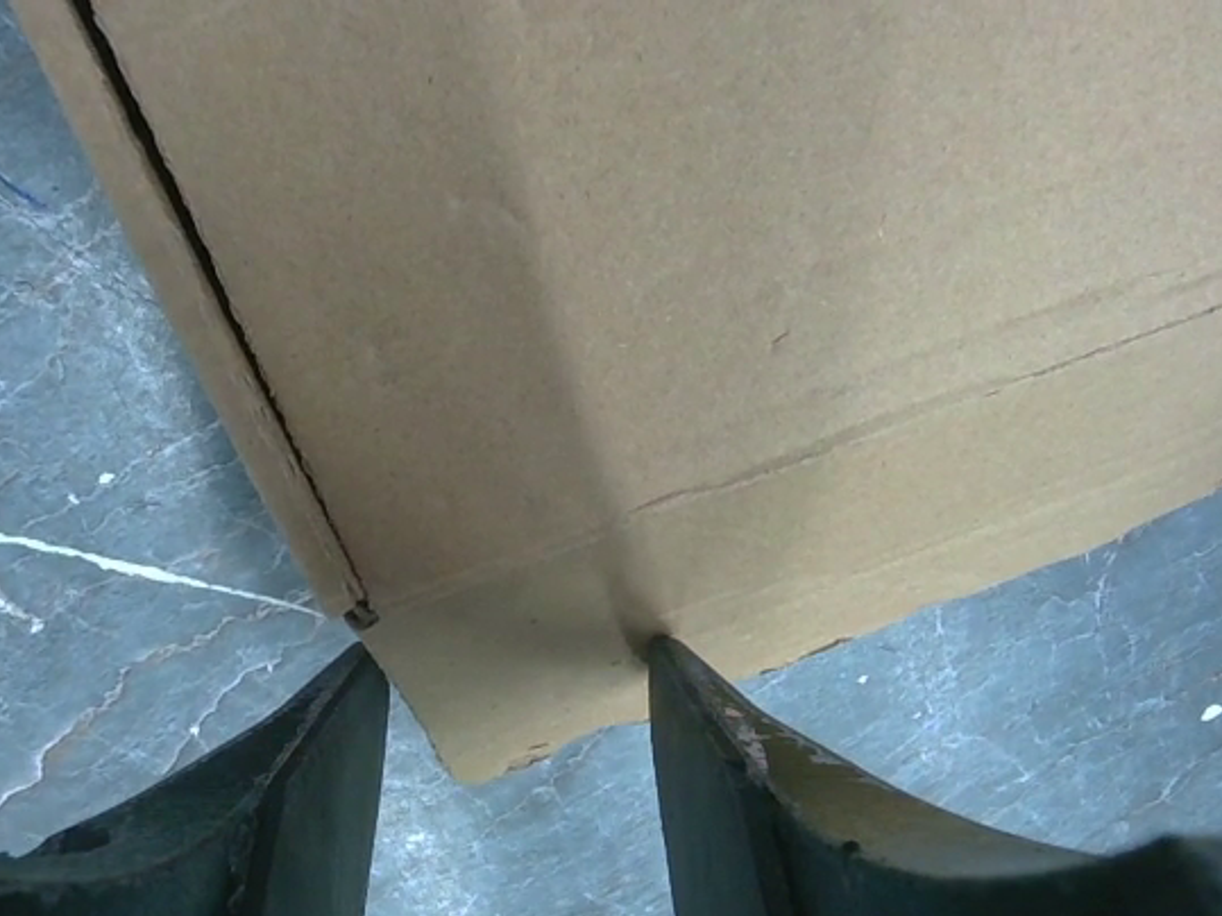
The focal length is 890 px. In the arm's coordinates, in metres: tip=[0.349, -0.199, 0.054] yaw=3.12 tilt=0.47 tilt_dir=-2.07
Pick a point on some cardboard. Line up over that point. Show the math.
Cardboard: at (751, 329)
Where the gripper would land: (507, 656)
Offset right in the image ≈ 0.029 m
Offset up in the image ≈ 0.058 m
Image right, in the arm's axes = (cos(yaw), sin(yaw)) = (cos(3.12), sin(3.12)) = (-1.000, 0.022)
Image up, in the arm's axes = (-sin(yaw), cos(yaw)) = (-0.022, -1.000)
Move = offset right × image right + offset up × image up = 0.029 × (-1.000, 0.022) + 0.058 × (-0.022, -1.000) = (-0.030, -0.057) m
New position = tip + move = (0.349, -0.199) + (-0.030, -0.057) = (0.319, -0.256) m
Length of the move = √((-0.030)² + (-0.057)²) = 0.064 m
Already lined up (within 0.02 m)? 0.064 ≥ 0.02, so no
